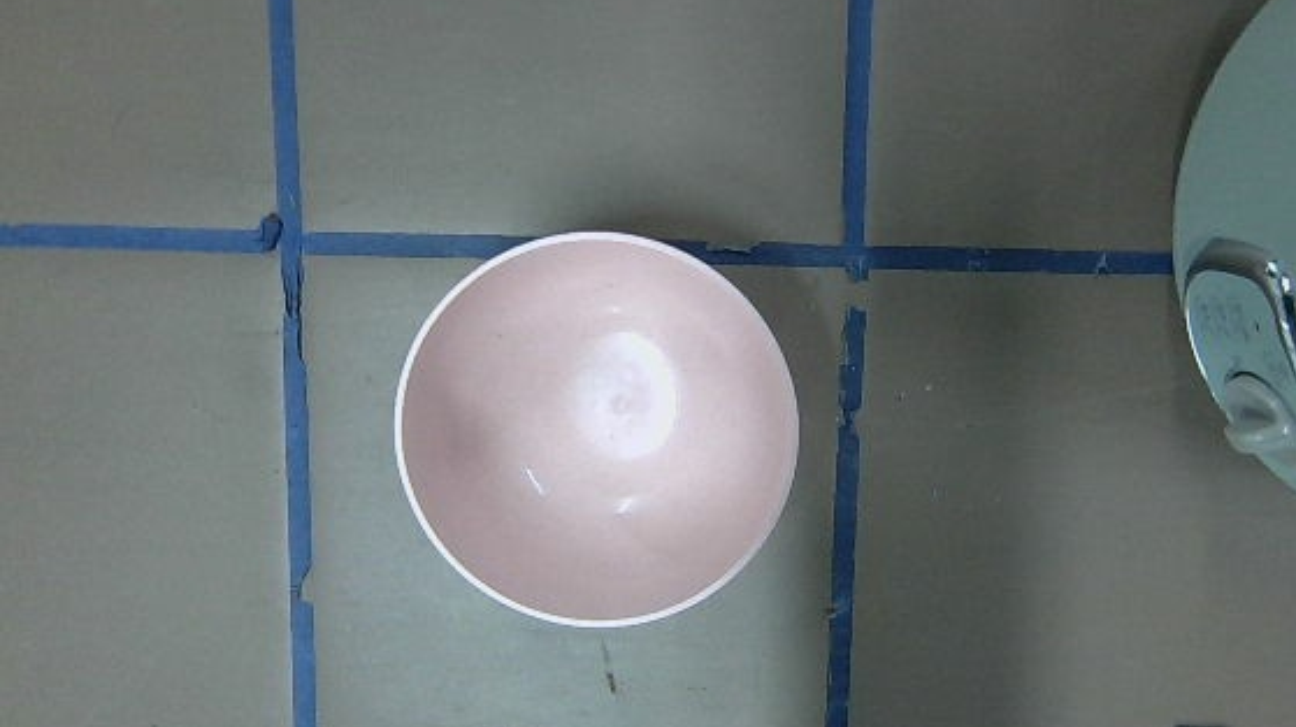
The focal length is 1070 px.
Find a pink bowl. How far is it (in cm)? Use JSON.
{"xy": [600, 423], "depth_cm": 46.2}
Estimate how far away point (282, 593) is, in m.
0.478
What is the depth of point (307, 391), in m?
0.465
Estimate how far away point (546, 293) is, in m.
0.435
